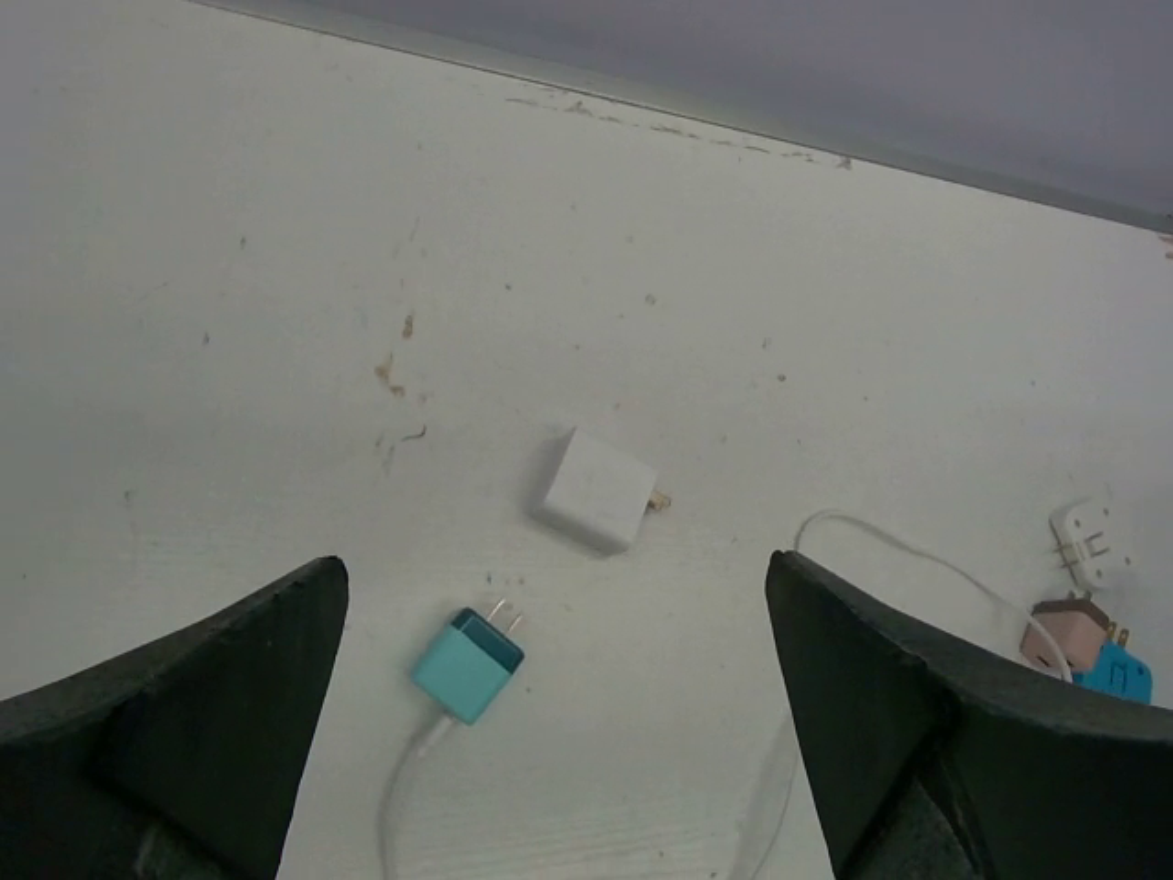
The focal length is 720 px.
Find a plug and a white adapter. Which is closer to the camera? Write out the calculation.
Plug: pixel (470, 660), depth ≈ 35.2 cm
White adapter: pixel (600, 490), depth ≈ 40.2 cm
Comparison: 35.2 < 40.2
Closer to the camera: plug
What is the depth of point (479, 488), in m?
0.41
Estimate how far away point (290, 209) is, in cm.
41.5
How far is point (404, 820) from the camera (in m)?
0.35
